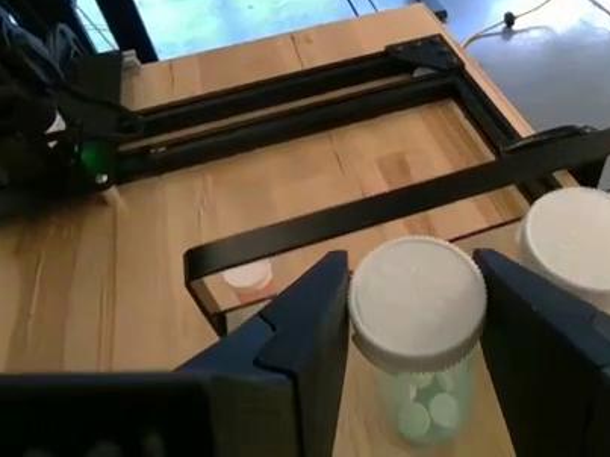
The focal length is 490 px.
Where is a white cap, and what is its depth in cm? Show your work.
Pixel: (417, 291)
Edges: (348, 304), (485, 304)
Apparent size = 485 − 348 = 137 px
True size ≈ 2.5 cm
Distance from the camera = focal length × true size ÷ apparent size = 490 × 2.5 ÷ 137 = 8.9 cm
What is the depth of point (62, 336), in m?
0.324
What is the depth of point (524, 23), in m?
2.206
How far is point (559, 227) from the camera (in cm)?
10.1
